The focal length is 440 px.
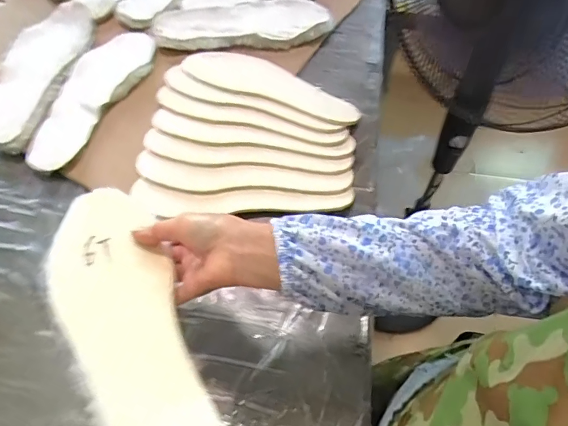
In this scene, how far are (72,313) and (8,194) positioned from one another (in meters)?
0.305

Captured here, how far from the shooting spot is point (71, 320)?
1.140 ft

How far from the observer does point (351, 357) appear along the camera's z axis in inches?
18.45

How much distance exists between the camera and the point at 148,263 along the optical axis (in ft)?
1.270

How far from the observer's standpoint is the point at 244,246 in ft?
1.166

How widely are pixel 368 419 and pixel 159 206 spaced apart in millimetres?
344

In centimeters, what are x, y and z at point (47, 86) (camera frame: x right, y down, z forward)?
(-34.0, -18.1, 63.7)

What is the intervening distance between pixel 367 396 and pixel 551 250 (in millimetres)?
246

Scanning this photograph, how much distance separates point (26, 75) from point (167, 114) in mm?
213

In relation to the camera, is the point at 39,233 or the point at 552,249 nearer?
the point at 552,249

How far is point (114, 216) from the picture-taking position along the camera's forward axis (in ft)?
1.350

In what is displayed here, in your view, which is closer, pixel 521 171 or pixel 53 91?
pixel 53 91

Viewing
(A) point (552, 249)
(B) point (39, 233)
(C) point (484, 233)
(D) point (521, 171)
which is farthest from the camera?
(D) point (521, 171)

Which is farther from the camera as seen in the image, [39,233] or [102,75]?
[102,75]

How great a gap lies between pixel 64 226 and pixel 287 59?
1.504ft

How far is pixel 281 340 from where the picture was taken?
0.475m

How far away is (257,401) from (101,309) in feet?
0.612

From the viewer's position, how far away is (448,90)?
700mm

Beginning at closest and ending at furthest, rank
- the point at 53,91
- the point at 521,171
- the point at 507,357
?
the point at 507,357 → the point at 53,91 → the point at 521,171

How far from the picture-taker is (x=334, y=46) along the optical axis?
741 mm

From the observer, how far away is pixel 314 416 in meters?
0.442

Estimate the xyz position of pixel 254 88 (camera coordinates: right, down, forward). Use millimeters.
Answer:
(-43, -182, 650)

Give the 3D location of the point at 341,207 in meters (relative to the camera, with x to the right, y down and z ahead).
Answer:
(0.072, -0.007, 0.558)
